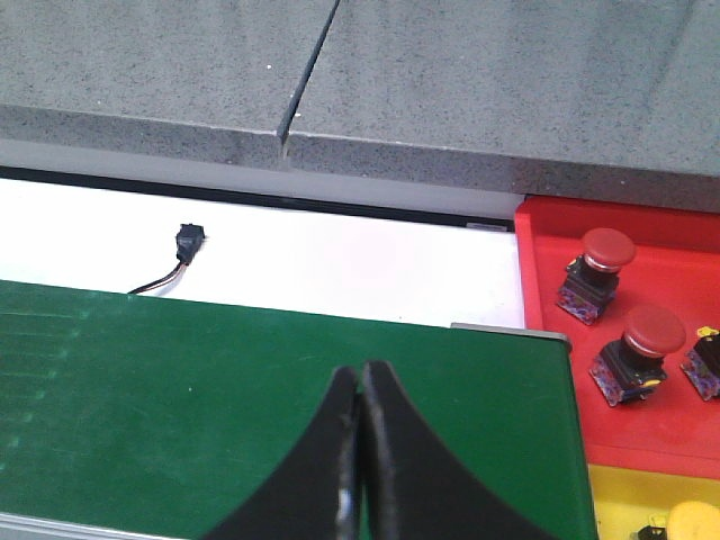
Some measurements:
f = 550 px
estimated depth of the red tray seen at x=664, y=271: 48.7 cm
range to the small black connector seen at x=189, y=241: 48.8 cm
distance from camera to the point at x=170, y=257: 49.2 cm
